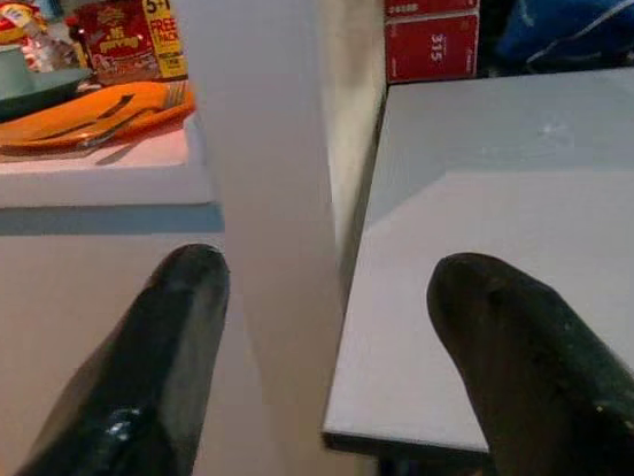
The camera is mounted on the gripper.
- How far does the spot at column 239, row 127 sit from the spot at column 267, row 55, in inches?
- Approximately 2.1 inches.
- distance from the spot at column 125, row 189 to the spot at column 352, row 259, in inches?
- Estimated: 7.6 inches.
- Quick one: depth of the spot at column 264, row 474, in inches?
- Close to 22.6 inches.
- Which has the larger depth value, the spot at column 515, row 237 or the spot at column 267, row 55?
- The spot at column 515, row 237.
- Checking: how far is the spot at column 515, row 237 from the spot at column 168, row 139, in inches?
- Looks like 11.6 inches.
